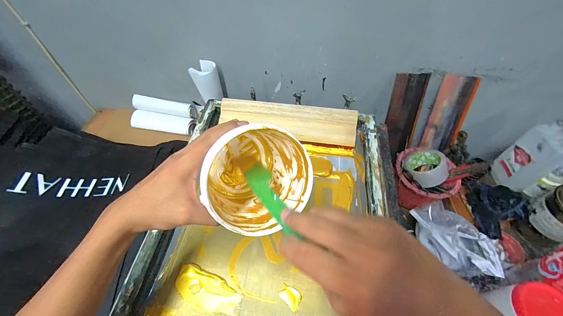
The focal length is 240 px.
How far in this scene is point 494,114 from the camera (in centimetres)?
72.9

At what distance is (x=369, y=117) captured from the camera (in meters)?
0.63

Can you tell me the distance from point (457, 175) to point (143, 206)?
2.227 feet

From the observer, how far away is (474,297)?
169mm

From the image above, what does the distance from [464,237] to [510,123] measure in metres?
0.44

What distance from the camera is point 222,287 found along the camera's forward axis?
1.433 ft

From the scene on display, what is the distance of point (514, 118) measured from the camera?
2.377ft

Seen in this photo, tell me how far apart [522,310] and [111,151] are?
1.05m

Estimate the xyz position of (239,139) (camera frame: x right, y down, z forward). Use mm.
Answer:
(-65, -29, 367)

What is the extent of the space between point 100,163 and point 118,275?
1.302 feet

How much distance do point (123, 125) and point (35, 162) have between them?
27.5cm

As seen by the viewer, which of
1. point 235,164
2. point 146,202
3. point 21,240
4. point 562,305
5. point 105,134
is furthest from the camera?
point 105,134

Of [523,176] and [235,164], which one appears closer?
[235,164]

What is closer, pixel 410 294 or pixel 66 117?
pixel 410 294

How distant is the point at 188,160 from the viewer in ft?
0.87

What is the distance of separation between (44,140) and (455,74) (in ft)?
4.00

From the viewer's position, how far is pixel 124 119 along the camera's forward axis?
90.1 centimetres

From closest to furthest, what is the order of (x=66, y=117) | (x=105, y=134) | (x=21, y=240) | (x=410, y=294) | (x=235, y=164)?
(x=410, y=294) < (x=235, y=164) < (x=21, y=240) < (x=105, y=134) < (x=66, y=117)

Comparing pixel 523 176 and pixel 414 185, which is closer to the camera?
pixel 414 185

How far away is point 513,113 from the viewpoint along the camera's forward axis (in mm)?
714

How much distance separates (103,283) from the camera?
0.853ft

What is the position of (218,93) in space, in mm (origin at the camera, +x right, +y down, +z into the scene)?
(-200, -205, 760)

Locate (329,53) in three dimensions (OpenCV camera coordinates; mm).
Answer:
(136, -294, 677)
